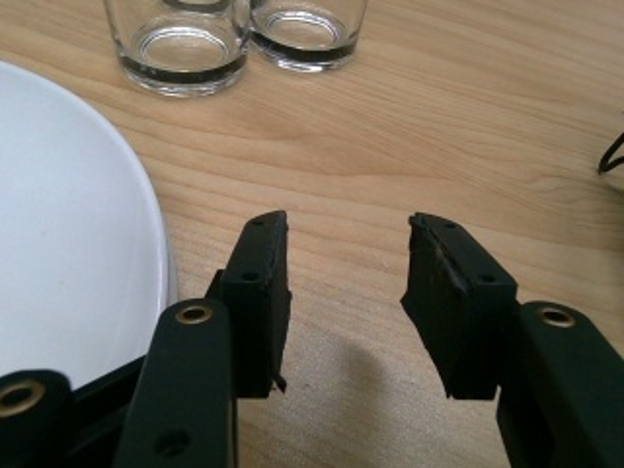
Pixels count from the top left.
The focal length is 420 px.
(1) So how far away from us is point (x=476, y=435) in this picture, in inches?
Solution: 4.4 inches
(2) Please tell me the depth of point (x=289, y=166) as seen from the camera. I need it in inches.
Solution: 6.5 inches
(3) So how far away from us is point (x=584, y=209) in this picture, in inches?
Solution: 6.8 inches
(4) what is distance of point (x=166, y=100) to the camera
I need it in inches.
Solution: 7.0 inches
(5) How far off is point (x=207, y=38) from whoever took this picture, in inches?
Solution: 6.5 inches
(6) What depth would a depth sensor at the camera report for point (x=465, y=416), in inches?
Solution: 4.5 inches
